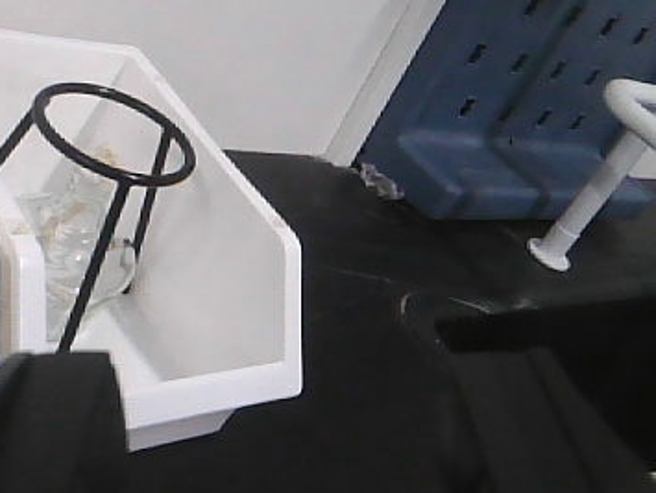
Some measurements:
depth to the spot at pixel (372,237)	30 inches
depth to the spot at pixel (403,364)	25 inches
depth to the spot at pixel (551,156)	39 inches
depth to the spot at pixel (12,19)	22 inches
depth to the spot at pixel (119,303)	20 inches
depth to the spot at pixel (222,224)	19 inches
